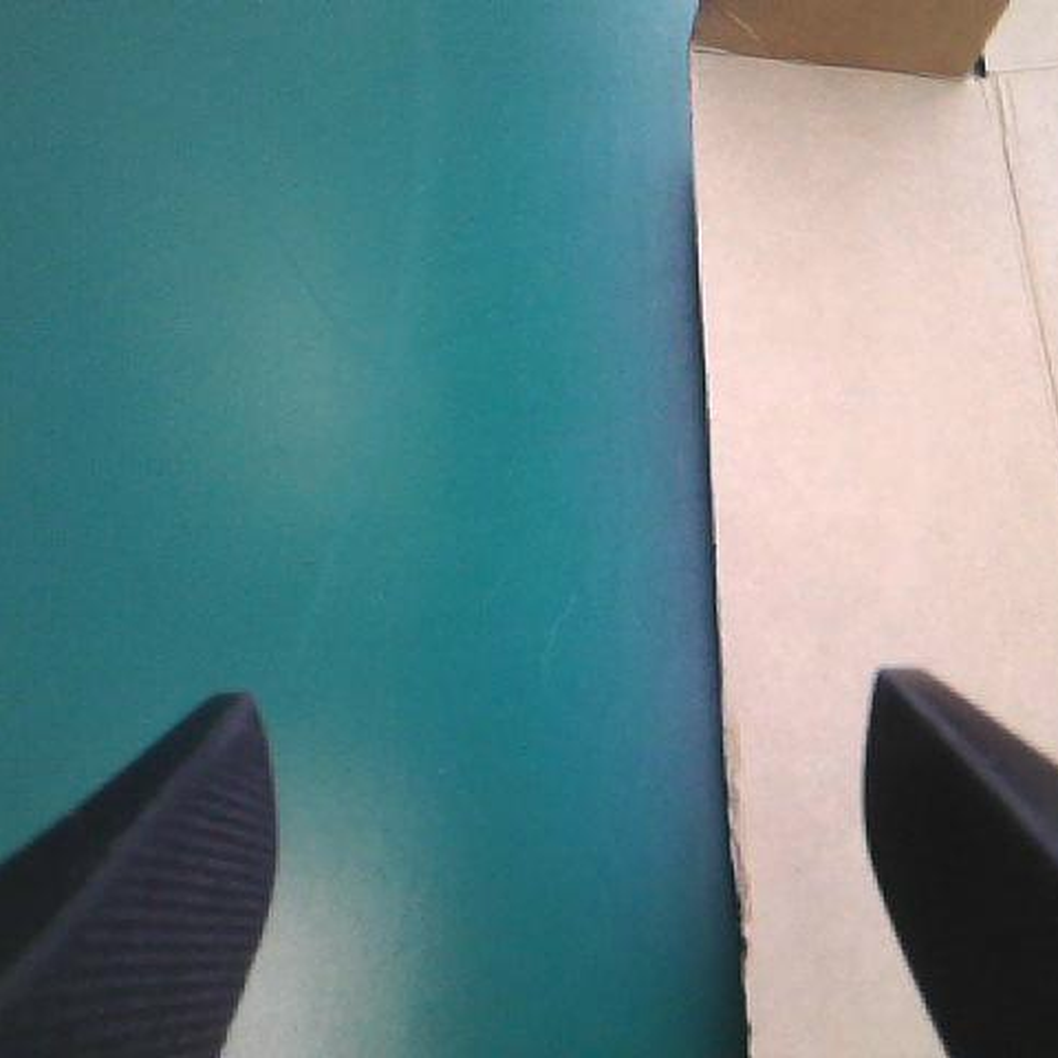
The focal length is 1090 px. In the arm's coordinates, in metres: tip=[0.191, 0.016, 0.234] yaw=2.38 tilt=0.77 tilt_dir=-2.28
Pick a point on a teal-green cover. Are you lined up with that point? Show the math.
Teal-green cover: pixel (281, 342)
Where the gripper would land if it went straight down: (602, 868)
Offset right in the picture ≈ -0.097 m
Offset up in the picture ≈ 0.164 m
Picture right, in the arm's axes = (cos(yaw), sin(yaw)) = (cos(2.38), sin(2.38)) = (-0.724, 0.690)
Picture up, in the arm's axes = (-sin(yaw), cos(yaw)) = (-0.690, -0.724)
Move = offset right · picture right + offset up · picture up = -0.097 · (-0.724, 0.690) + 0.164 · (-0.690, -0.724) = (-0.043, -0.186) m
Target = tip + move = (0.191, 0.016) + (-0.043, -0.186) = (0.148, -0.170) m
Length of the move = √((-0.043)² + (-0.186)²) = 0.191 m
Lined up (within 0.02 m)? 0.191 ≥ 0.02, so no
